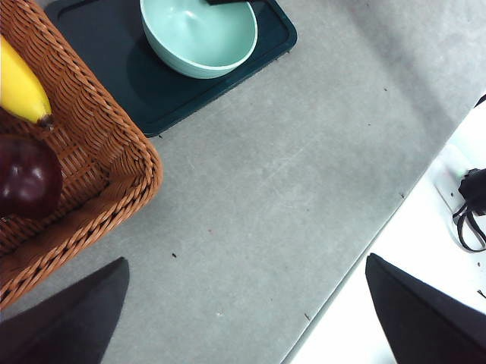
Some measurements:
Does the dark tray at (103, 30) appear on the left or right relative to the tool tip?
left
what correction lines the end effector up with the banana at (24, 98)? horizontal and vertical
left: 7.0 in, up: 1.5 in
How far should you strafe to line up with the glossy dark maroon-purple plum at (31, 176)?
left: 6.1 in
To get the dark tray at (103, 30) straight ahead of the gripper, up or down in its camera view?
up
How far forward along the gripper's pointing direction does the glossy dark maroon-purple plum at (31, 176) sit relative to the gripper's fingertips?
about 4.9 in
